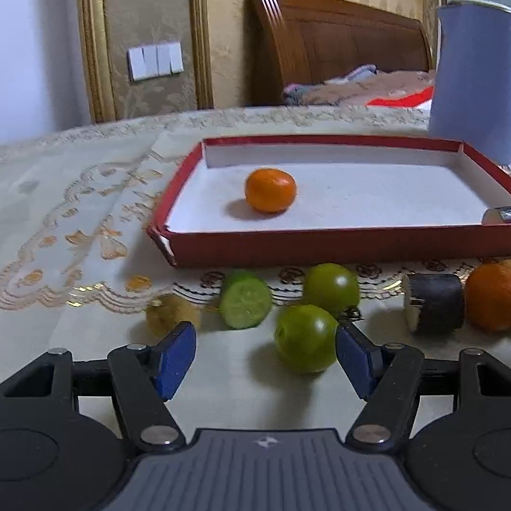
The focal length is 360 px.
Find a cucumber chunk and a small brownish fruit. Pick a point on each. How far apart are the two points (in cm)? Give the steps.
Cucumber chunk: at (246, 300), depth ≈ 19.6 cm
Small brownish fruit: at (166, 314), depth ≈ 18.2 cm
Difference across the image ≈ 4.2 cm
Depth difference = 19.6 − 18.2 = 1.4 cm
Total distance = √(difference across the image² + depth difference²) = √(4.2² + 1.4²) = 4.4 cm
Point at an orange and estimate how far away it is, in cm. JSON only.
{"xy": [495, 297], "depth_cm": 17.8}
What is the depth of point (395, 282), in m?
0.23
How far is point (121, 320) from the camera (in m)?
0.21
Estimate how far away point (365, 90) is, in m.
1.23
